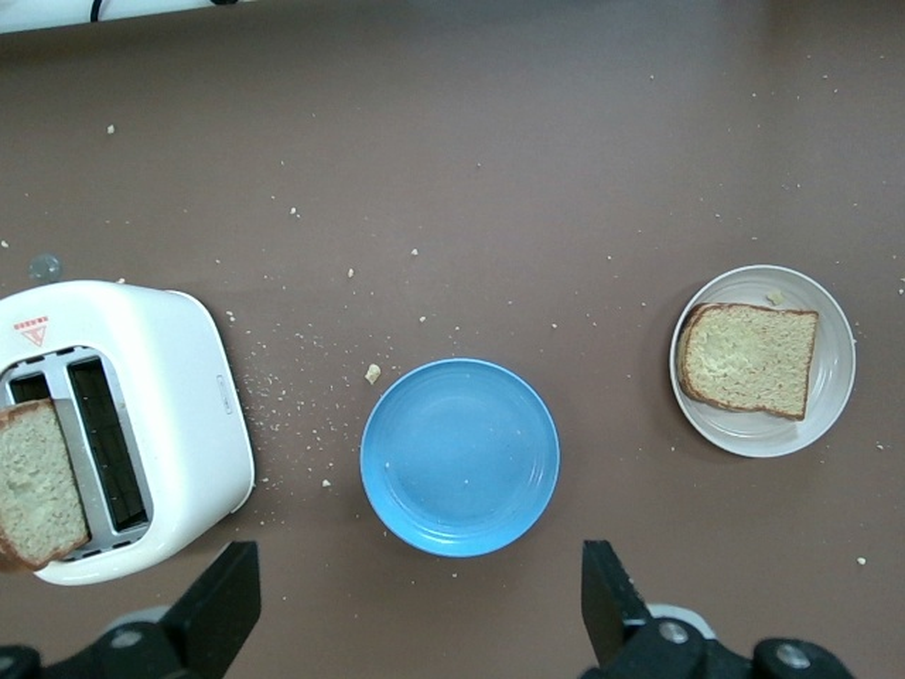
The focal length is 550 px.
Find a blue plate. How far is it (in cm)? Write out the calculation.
Position in the image: (460, 456)
Edges: (389, 528), (530, 387)
Size in the image = √((530 - 389)² + (528 - 387)²) = 199 px
Real size ≈ 19.8 cm
Distance = focal length · real size / size in the image = 550 · 19.8 / 199 = 54.7 cm
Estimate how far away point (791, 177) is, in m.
0.582
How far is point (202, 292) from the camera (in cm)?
55.5
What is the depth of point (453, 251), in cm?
56.7
